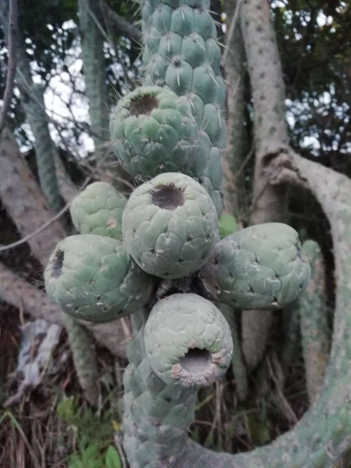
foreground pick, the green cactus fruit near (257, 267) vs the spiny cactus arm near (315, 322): The green cactus fruit.
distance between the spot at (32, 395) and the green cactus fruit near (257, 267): 360 mm.
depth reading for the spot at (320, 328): 440 mm.
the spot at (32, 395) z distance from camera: 515 mm.
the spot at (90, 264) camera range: 234 mm.
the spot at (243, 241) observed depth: 253 mm.
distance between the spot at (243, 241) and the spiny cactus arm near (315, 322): 220 mm.
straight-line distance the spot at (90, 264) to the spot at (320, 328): 274 mm.
